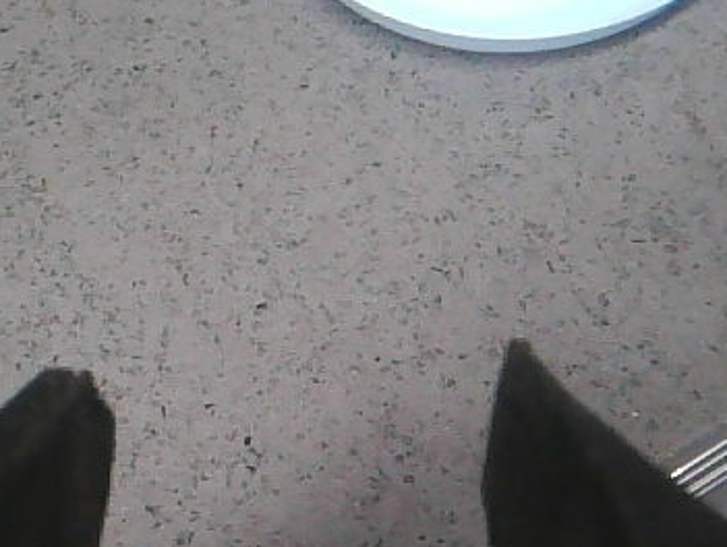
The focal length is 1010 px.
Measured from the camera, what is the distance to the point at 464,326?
305 mm

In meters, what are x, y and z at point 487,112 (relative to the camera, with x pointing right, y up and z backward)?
(0.041, 0.053, -0.336)

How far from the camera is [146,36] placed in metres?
0.354

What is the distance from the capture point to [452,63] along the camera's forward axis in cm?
34.4

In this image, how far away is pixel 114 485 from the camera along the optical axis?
11.32 inches

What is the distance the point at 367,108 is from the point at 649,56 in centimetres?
9.5

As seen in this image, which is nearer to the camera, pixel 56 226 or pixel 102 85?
pixel 56 226

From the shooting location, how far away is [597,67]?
1.122 feet

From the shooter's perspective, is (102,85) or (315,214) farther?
(102,85)

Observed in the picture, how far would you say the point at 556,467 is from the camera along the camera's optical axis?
0.347ft

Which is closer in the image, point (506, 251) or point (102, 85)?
point (506, 251)

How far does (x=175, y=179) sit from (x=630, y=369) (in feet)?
0.500

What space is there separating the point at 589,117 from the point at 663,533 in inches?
10.32

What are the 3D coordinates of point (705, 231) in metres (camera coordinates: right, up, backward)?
(0.103, 0.013, -0.317)

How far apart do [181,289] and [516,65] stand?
135 mm

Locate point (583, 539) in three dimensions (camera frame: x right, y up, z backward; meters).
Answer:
(0.020, -0.025, -0.098)

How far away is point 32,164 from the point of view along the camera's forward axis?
13.10 inches

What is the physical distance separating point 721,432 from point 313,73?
16.9 centimetres

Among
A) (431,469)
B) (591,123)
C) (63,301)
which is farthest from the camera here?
(591,123)

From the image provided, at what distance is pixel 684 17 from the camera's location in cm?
34.9

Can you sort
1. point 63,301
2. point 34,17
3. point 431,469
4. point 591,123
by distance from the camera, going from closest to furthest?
1. point 431,469
2. point 63,301
3. point 591,123
4. point 34,17

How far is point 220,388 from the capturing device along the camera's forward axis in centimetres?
29.9

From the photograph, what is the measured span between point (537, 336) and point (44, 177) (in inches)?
6.56
